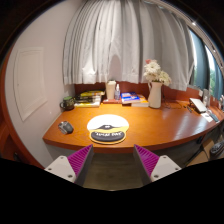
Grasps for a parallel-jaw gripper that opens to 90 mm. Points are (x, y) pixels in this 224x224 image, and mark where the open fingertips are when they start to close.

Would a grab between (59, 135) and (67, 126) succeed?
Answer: No

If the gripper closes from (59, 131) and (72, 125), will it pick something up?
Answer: Yes

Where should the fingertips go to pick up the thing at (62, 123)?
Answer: [[65, 134], [73, 126]]

